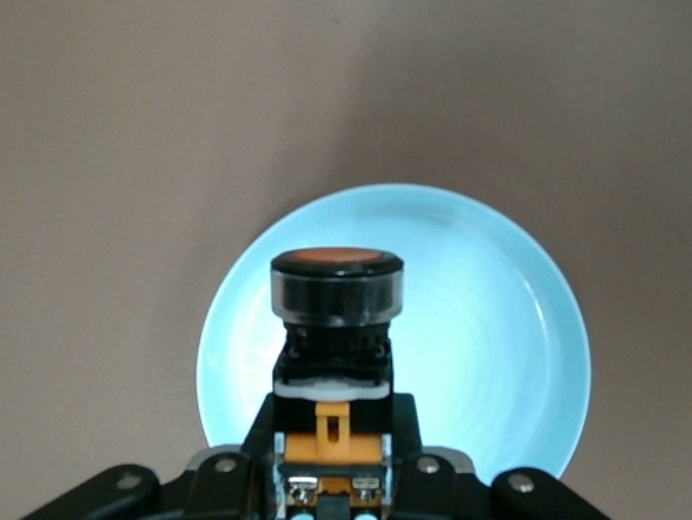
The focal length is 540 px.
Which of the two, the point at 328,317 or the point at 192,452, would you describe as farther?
the point at 192,452

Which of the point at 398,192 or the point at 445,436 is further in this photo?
the point at 445,436

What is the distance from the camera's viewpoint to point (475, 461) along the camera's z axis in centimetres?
27.0

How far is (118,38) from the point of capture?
25.4 cm

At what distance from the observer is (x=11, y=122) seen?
0.260 meters

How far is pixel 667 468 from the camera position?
27.4 centimetres

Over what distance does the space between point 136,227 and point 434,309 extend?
15.0 cm

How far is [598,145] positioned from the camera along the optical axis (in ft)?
0.835

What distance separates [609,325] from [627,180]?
0.073m

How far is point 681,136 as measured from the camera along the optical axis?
253 mm

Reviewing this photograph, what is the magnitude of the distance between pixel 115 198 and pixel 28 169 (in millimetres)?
44

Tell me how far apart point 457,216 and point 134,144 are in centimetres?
15.8

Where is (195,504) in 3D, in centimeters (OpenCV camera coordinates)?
(-2.8, 4.5, 10.1)

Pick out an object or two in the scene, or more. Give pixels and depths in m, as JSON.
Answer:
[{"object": "orange switch", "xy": [336, 358], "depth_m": 0.133}]

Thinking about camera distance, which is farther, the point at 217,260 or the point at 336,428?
the point at 217,260

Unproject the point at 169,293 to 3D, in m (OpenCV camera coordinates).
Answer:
(-0.087, 0.016, 0.269)

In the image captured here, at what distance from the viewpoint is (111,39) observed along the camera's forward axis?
254 millimetres

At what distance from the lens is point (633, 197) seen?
257mm
